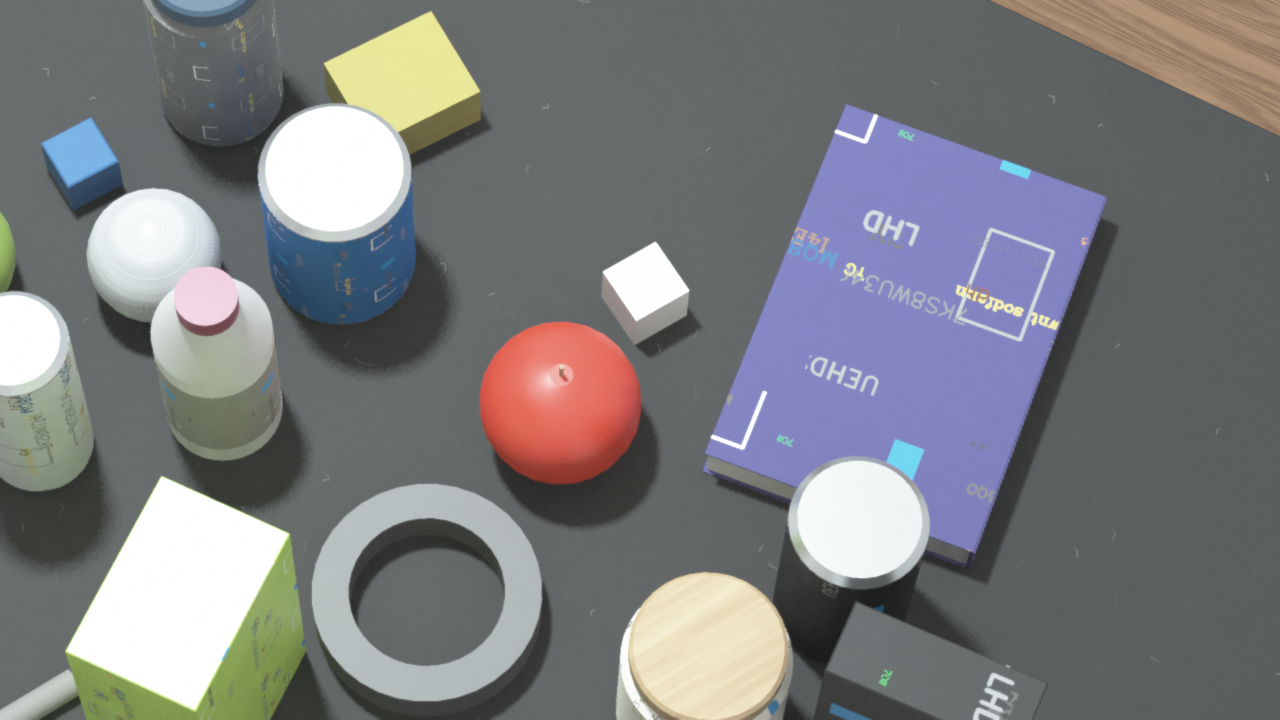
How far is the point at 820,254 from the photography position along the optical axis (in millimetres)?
2035

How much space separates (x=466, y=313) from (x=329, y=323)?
2.73 inches

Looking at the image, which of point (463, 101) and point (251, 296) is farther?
point (463, 101)

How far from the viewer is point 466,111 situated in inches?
81.43

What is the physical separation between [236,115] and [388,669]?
300 millimetres

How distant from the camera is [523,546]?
1.972m

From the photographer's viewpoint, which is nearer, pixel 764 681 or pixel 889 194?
pixel 764 681

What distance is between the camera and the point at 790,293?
2.027 meters

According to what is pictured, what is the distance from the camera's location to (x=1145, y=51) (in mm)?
3003

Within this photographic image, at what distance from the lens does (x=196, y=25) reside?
195.1 centimetres

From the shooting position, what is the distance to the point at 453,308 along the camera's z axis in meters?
2.045

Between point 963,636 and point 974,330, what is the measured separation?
15.5cm

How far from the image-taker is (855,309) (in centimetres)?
202.4

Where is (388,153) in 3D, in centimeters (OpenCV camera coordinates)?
(-12.2, -10.0, 195.6)

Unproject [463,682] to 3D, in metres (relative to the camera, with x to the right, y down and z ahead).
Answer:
(-0.085, 0.155, 1.944)

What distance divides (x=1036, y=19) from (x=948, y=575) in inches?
42.67

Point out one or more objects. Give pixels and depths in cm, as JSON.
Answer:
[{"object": "bottle", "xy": [217, 365], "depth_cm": 191.4}]
